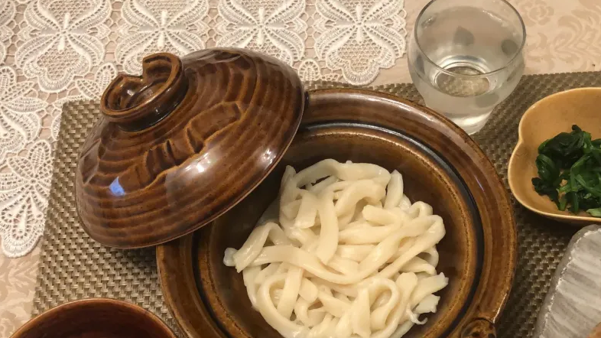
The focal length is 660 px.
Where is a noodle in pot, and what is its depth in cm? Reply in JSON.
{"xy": [342, 258], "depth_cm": 38.5}
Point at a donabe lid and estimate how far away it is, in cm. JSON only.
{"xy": [183, 143], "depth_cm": 33.2}
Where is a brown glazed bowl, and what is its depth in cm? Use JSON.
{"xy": [462, 260], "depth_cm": 36.8}
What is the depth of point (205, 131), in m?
0.332
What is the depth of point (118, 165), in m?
0.339
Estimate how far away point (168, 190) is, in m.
0.334
